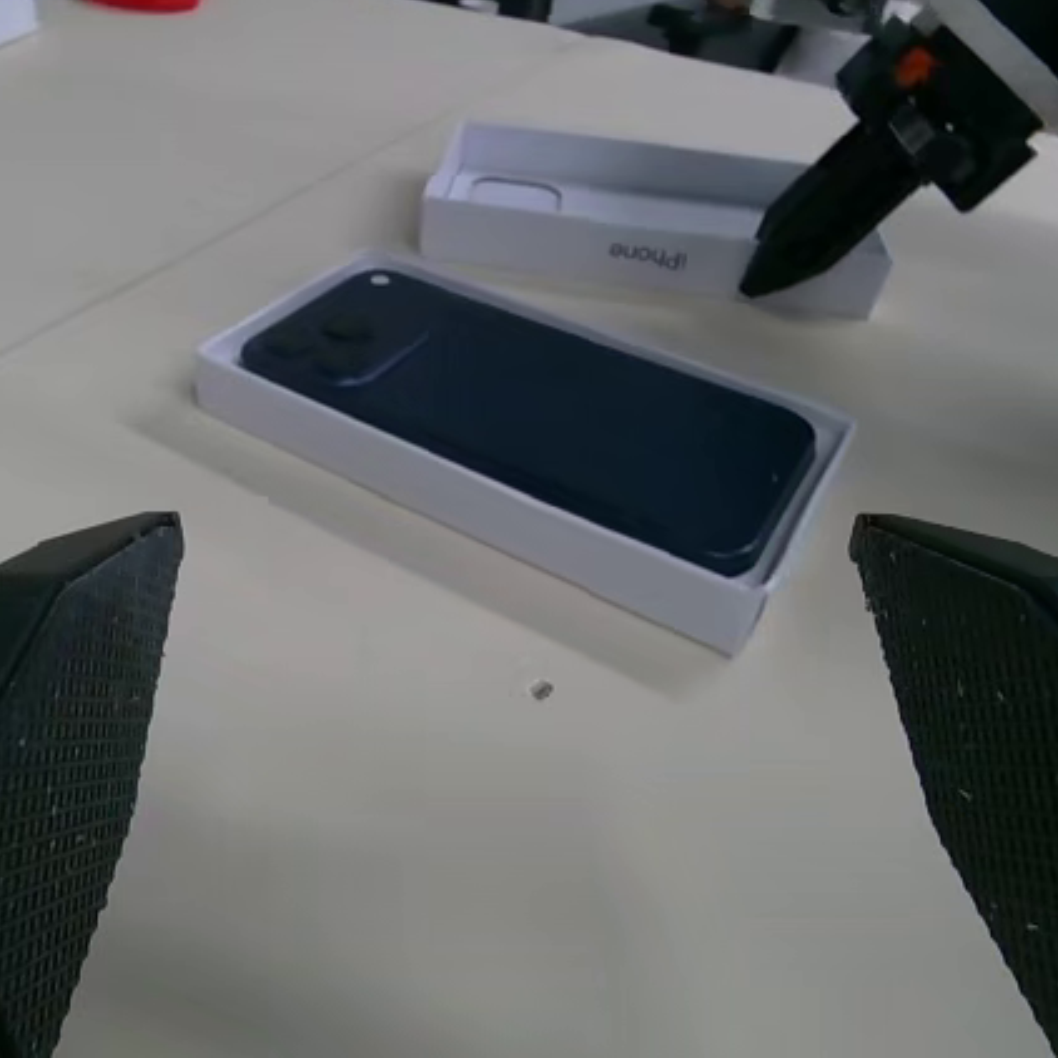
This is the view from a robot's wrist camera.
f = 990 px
<question>How long is the white box at (354, 447), measured along its longest visible side, in cm? Number only.</question>
<answer>17.0</answer>
<question>The white box at (354, 447) is how far from the camera, in cm? Number only.</question>
<answer>26.9</answer>
